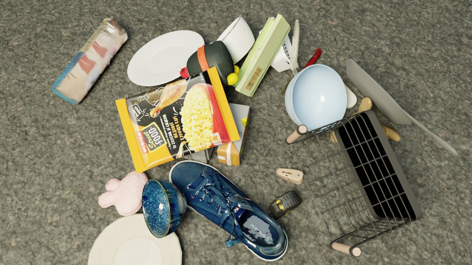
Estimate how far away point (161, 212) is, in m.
0.637
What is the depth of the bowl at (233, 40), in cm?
81.9
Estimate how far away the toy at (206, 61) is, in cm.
75.3
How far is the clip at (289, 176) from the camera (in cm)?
74.4
